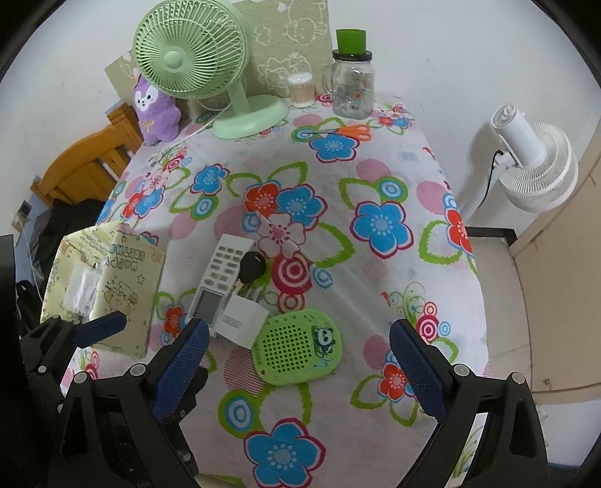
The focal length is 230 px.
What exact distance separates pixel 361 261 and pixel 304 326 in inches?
3.87

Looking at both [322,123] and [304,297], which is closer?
[304,297]

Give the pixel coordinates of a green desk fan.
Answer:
(203, 63)

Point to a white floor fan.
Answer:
(533, 165)

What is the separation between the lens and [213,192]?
0.348m

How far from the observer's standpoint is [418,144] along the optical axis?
342mm

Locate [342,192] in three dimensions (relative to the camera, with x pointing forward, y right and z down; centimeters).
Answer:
(30.9, 6.1, -9.0)

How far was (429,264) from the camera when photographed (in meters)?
0.245

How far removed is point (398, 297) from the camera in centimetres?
23.4

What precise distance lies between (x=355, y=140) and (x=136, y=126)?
0.618 metres

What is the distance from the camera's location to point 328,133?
0.380 meters

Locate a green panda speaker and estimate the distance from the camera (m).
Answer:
[298,347], 0.220 m

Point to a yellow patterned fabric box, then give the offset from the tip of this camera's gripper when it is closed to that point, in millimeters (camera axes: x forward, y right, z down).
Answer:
(105, 285), offset (57, -212, -6)

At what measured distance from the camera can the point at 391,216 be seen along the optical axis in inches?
11.09

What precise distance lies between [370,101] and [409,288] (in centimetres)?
35.7

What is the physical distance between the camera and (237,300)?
0.230m

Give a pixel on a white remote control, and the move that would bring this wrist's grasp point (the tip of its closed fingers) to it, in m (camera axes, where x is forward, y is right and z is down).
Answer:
(220, 280), offset (0.124, -0.090, -0.010)

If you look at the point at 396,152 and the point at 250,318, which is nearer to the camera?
the point at 250,318

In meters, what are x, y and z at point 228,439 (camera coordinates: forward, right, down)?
(0.185, -0.077, 0.199)

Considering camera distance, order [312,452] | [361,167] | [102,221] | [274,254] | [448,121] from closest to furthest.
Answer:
1. [312,452]
2. [274,254]
3. [361,167]
4. [102,221]
5. [448,121]

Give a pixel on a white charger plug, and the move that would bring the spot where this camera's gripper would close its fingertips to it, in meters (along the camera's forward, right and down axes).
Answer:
[242,319], offset (0.087, -0.056, 0.025)

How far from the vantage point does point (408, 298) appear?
0.232 metres

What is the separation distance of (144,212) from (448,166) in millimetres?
872
